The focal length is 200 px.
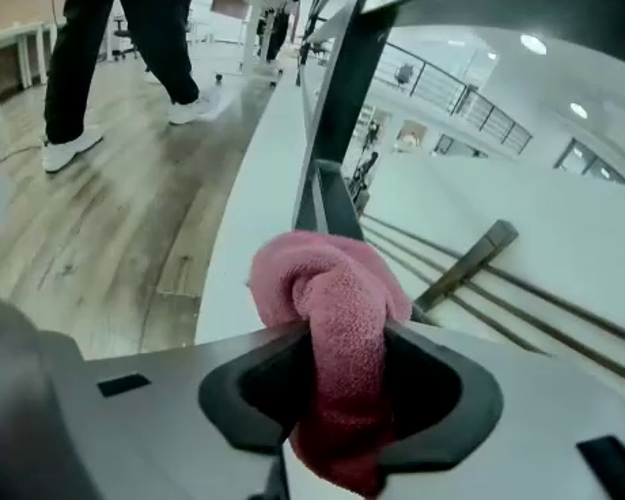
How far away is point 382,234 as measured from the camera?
2889 millimetres

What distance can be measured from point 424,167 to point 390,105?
294.5 centimetres

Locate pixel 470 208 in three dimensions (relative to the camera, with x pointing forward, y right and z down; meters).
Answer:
(1.453, 1.374, -0.334)

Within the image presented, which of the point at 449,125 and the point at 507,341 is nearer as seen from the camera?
the point at 507,341

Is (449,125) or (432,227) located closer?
(432,227)

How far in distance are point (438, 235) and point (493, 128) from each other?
5914 mm

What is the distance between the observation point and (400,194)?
2.516 metres

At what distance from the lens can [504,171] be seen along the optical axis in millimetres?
1106

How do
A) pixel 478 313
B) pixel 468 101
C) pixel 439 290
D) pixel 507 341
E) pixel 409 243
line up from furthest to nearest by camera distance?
1. pixel 468 101
2. pixel 409 243
3. pixel 439 290
4. pixel 478 313
5. pixel 507 341

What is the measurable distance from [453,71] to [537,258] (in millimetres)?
6952

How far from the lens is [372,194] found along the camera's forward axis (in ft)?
10.741

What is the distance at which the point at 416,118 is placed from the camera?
13.101 ft

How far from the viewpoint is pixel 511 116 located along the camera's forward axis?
12.284 ft

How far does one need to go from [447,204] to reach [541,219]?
92.5 cm

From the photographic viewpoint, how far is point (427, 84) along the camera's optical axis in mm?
3633

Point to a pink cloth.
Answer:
(337, 332)

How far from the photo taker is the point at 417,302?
195.7 cm

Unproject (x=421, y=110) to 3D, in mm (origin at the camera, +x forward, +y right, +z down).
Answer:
(3785, 2527, -3313)
